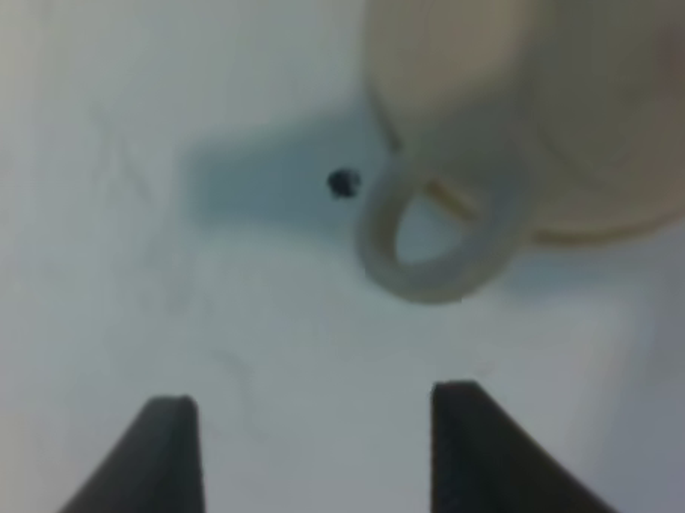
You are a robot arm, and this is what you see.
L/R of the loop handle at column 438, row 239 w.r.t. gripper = right
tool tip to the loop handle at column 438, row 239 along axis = 10.9 cm
